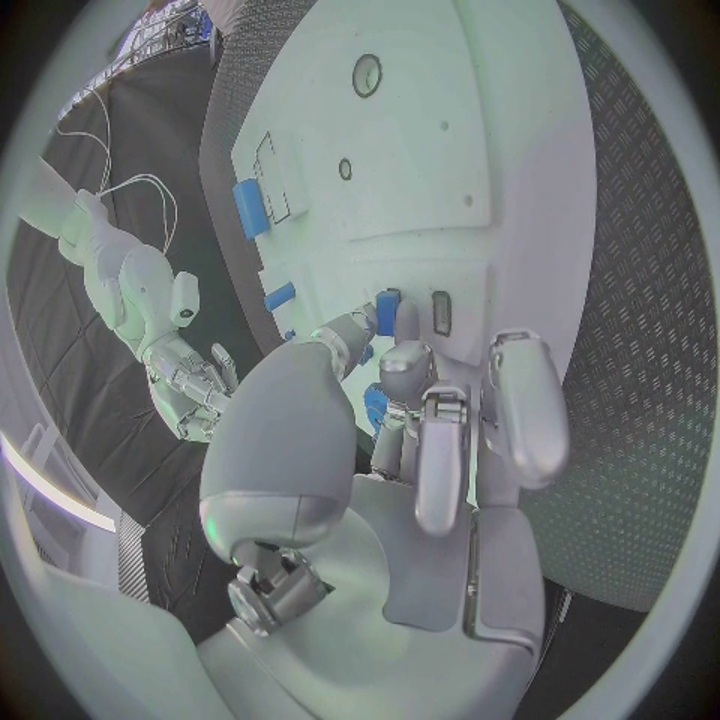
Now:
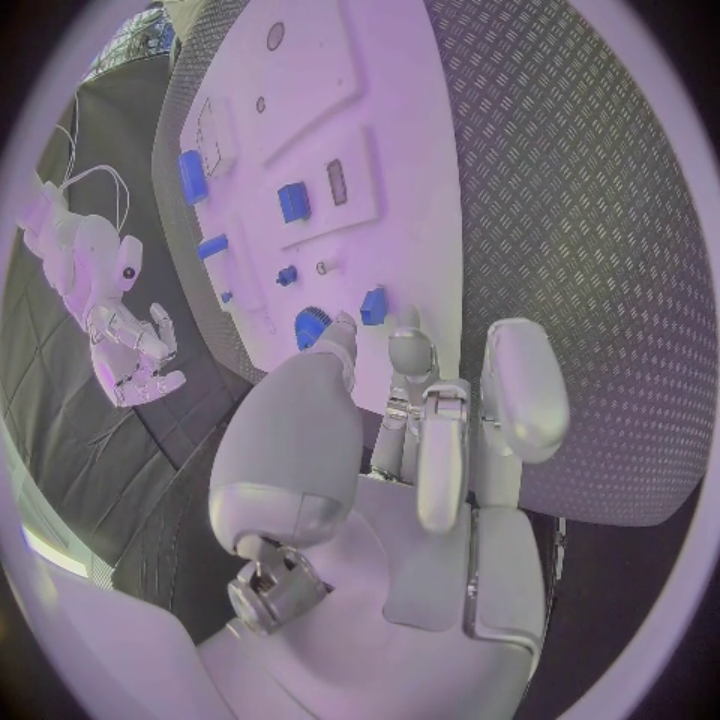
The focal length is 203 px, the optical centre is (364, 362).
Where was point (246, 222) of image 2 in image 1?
[319, 282]
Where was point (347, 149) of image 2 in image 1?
[461, 287]
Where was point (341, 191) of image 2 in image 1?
[445, 326]
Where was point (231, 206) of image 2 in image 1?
[300, 255]
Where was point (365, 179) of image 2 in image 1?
[475, 328]
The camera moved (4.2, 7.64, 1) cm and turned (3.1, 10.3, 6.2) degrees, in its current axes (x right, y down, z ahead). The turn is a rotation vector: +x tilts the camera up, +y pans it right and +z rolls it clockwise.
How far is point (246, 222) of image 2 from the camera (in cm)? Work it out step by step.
Match in image 1: (319, 282)
Lens distortion: too large to triangulate
Estimated depth ≈ 18.7 cm
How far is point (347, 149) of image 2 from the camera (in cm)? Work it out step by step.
Match in image 1: (461, 287)
Lens distortion: too large to triangulate
Estimated depth ≈ 10.3 cm
